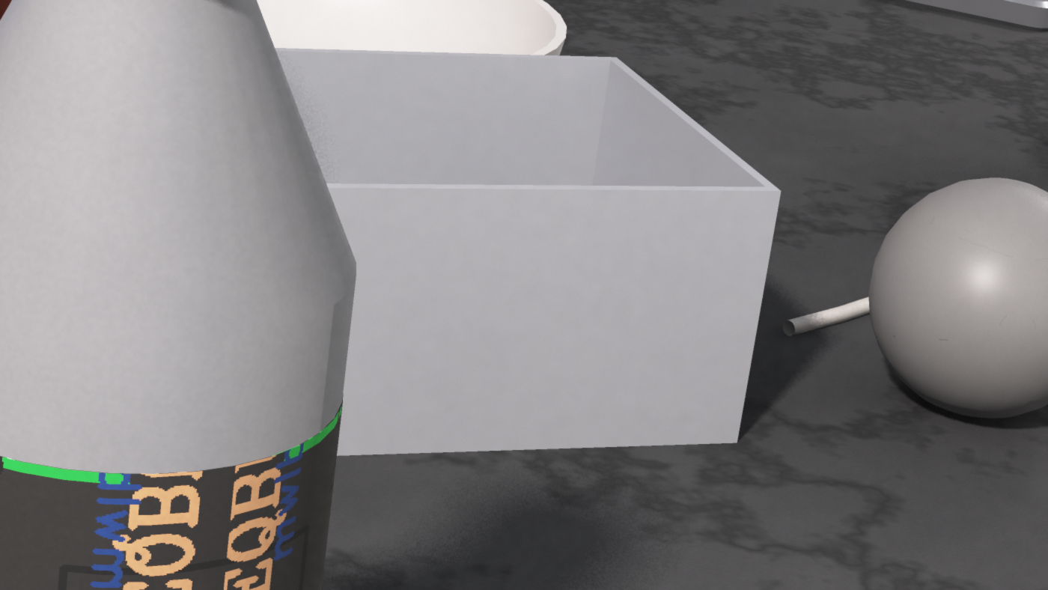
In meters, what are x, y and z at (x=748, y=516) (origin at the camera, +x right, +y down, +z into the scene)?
(0.048, 0.047, 0.536)

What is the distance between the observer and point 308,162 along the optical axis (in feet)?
0.992

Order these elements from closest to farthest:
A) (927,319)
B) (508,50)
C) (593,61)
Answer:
1. (927,319)
2. (593,61)
3. (508,50)

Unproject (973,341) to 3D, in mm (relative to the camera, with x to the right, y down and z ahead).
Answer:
(102, 10, 574)

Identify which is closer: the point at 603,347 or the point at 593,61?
the point at 603,347

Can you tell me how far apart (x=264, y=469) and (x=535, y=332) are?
0.247 metres

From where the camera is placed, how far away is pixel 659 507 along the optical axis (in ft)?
1.755

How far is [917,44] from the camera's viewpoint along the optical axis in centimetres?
93.4

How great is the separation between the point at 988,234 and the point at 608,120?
0.107 meters

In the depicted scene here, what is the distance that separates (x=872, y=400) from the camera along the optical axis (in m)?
0.606

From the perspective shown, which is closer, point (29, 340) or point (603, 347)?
point (29, 340)

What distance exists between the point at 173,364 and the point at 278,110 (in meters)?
0.033

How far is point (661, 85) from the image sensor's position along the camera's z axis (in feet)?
2.749

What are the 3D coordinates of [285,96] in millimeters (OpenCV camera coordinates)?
(-28, -23, 300)

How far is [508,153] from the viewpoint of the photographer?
632 millimetres

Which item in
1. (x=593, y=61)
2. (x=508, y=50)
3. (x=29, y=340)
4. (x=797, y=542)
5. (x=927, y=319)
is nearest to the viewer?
(x=29, y=340)

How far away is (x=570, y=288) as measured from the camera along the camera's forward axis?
1.776 ft

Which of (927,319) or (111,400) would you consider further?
(927,319)

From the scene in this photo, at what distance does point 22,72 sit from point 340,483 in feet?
0.812

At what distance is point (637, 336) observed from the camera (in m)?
0.552

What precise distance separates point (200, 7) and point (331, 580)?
0.709 ft

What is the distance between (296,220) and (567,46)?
0.578 meters

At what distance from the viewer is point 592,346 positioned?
54.9cm
